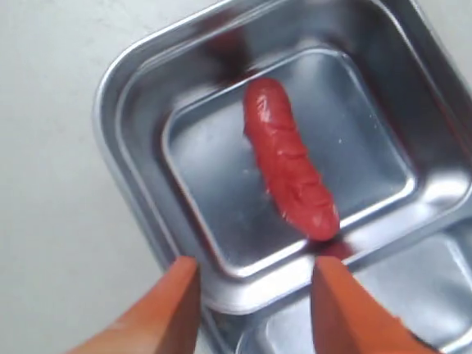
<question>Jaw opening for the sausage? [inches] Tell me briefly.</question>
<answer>About 1.0 in.</answer>
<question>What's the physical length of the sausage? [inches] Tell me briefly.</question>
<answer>Estimated 3.6 in.</answer>
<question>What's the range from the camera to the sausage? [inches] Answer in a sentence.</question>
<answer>That's 8.1 in.</answer>
